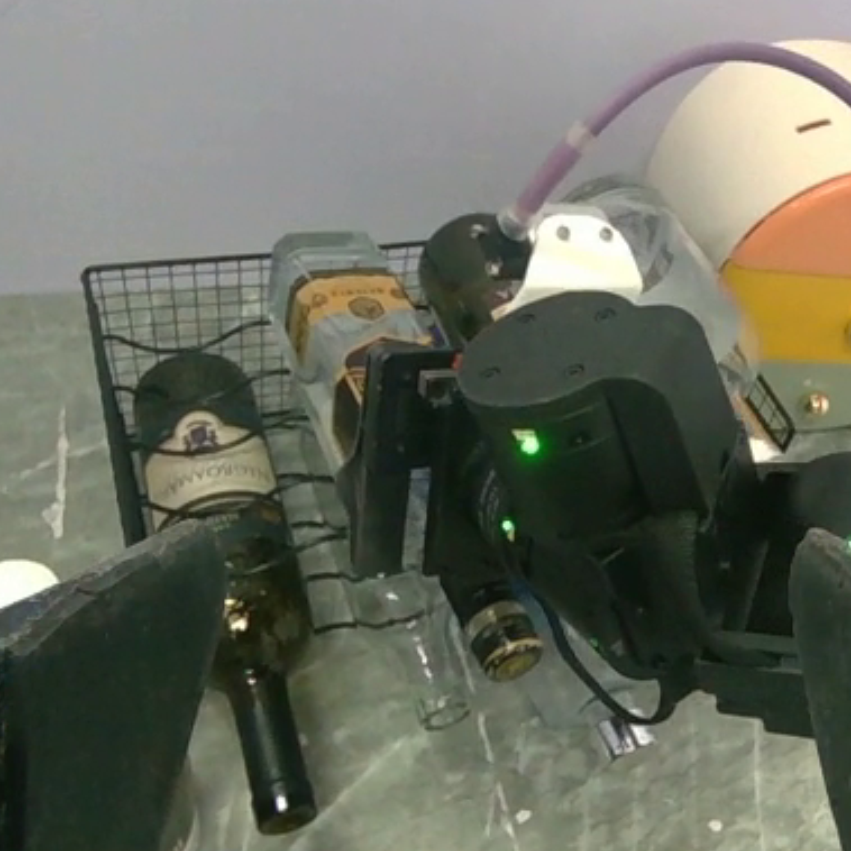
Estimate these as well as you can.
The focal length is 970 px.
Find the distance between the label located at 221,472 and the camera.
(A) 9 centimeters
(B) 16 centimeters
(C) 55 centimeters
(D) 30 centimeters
C
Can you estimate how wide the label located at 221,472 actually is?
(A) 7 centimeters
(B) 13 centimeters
A
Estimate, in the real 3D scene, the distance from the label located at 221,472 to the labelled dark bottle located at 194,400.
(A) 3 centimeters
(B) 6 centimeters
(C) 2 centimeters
B
